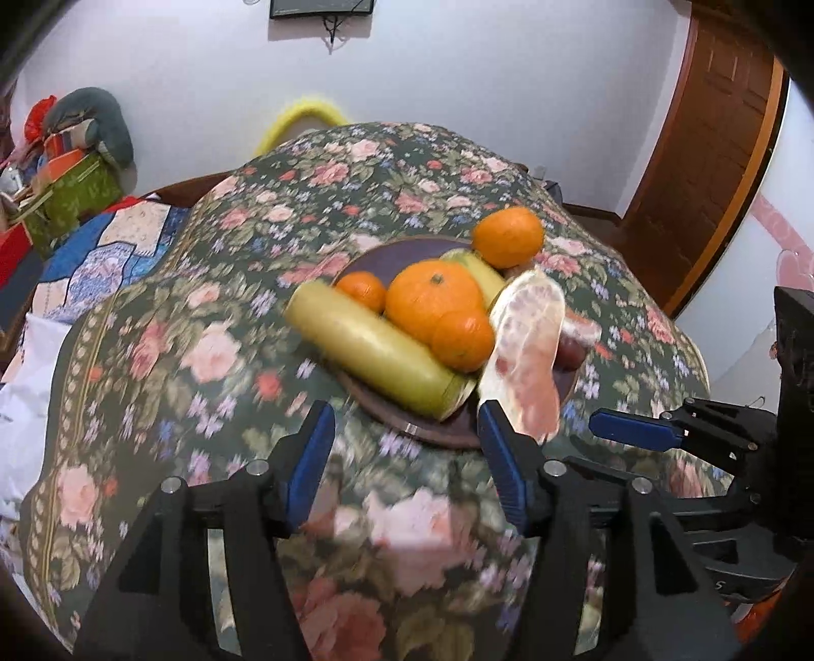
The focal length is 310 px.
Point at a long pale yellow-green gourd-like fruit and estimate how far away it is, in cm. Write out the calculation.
Pixel: (372, 351)
Endpoints: (291, 297), (459, 406)
Size in pixels = √((459 - 291)² + (406 - 297)²) = 200 px
True size ≈ 11.1 cm
Distance from the camera = focal length × true size / size in pixels = 310 × 11.1 / 200 = 17.2 cm
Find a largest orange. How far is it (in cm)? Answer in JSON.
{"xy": [433, 300], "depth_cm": 18.1}
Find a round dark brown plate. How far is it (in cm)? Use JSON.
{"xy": [423, 432], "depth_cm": 16.4}
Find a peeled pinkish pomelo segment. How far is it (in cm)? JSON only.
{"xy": [529, 351], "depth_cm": 17.3}
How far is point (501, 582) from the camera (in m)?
0.115
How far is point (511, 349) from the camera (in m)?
0.171
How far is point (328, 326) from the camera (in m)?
0.167
